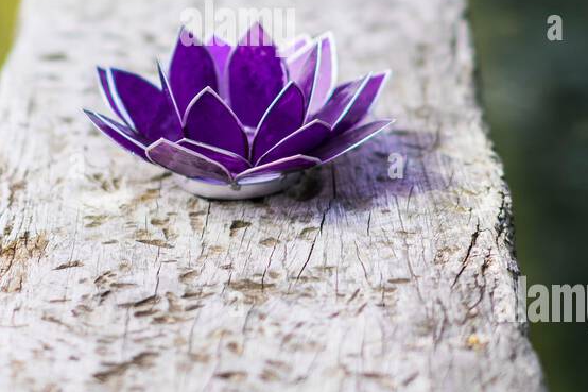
The lotus petal near (254, 75) has a width of 3 centimeters.
In real life, the purple glass lotus flower is about 14 centimeters long.
Between the purple glass lotus flower near (239, 113) and the lotus petal near (254, 75), the distance is 2 centimeters.
